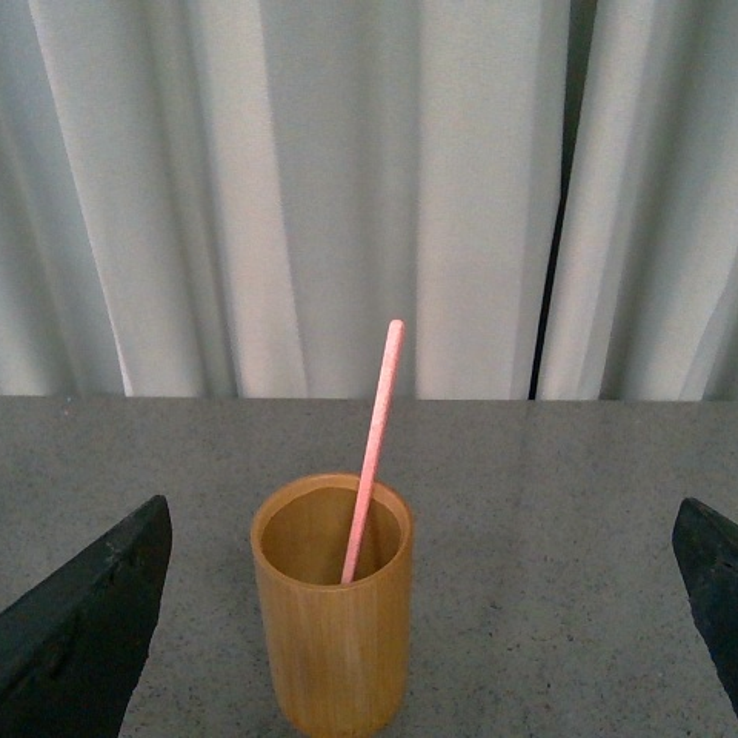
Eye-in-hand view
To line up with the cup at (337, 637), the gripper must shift left.
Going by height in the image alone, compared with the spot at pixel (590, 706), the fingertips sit higher.
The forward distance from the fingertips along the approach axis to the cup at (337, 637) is 11.2 cm.
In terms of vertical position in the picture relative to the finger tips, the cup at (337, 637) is further down.
